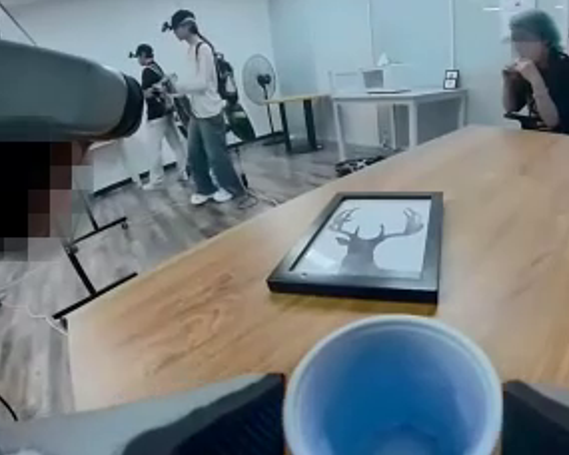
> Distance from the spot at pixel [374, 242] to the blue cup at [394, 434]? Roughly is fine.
approx. 21 cm
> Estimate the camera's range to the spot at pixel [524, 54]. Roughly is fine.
approx. 88 cm
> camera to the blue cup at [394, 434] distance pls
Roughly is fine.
approx. 11 cm
